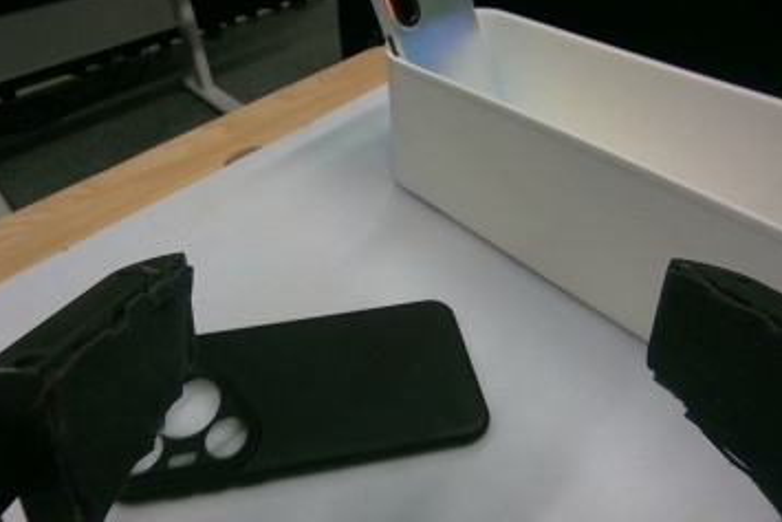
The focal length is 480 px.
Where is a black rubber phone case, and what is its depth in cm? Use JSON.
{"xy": [349, 386], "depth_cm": 21.8}
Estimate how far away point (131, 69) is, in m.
1.892
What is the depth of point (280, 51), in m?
2.008
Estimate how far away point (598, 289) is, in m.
0.242
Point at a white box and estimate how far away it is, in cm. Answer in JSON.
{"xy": [617, 164], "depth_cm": 19.6}
